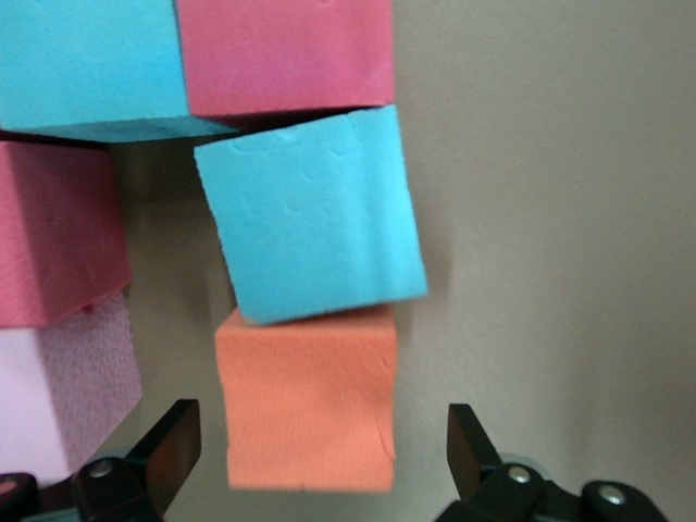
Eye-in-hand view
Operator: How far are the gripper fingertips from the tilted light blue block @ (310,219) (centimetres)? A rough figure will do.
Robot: about 8 centimetres
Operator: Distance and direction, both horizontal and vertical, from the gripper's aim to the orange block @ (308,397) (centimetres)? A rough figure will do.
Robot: left by 0 centimetres / up by 2 centimetres
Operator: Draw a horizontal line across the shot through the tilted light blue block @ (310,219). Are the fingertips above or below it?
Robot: below
